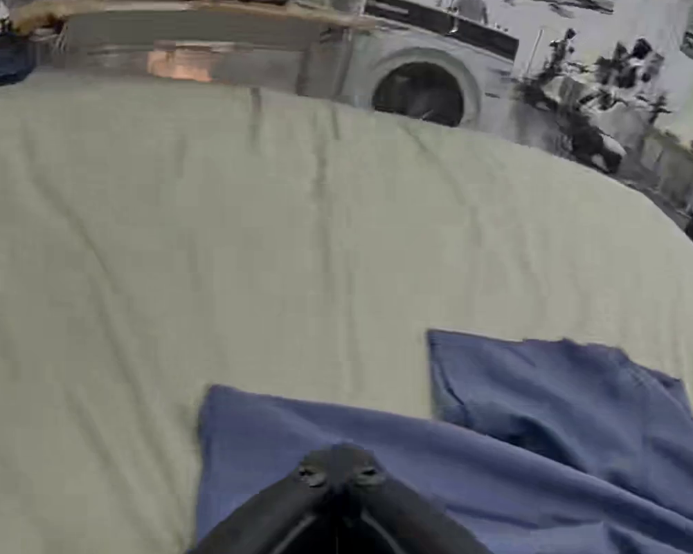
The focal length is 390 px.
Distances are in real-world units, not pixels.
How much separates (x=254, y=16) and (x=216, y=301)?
84.4 cm

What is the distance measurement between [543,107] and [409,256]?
6723 millimetres

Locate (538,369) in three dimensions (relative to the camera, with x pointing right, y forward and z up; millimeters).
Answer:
(175, 326, -84)

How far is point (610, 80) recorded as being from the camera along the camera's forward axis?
11.514 ft

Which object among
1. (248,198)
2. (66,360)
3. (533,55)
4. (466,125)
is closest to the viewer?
(66,360)

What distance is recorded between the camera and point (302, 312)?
0.31 m

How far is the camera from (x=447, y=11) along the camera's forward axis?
111.2cm

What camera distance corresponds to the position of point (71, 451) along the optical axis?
0.18 meters

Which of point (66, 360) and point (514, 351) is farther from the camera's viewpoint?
point (514, 351)

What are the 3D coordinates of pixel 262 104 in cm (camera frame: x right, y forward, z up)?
(-15.6, 68.2, 32.5)

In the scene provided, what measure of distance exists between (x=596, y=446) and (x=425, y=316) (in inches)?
7.53

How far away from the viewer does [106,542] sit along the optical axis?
15.1cm

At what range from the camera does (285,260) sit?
0.35 metres

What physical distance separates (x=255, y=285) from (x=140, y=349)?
0.361 ft

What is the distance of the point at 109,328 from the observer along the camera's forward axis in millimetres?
248

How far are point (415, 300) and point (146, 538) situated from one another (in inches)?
11.19

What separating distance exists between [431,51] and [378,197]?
3.291ft

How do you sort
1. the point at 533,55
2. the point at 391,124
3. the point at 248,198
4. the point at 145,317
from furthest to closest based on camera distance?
the point at 533,55 → the point at 391,124 → the point at 248,198 → the point at 145,317

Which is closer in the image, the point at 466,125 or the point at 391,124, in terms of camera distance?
the point at 391,124

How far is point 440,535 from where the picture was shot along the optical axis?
7.1 cm

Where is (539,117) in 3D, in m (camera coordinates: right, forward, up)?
(2.932, 5.207, 2.389)

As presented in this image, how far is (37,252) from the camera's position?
0.27 meters
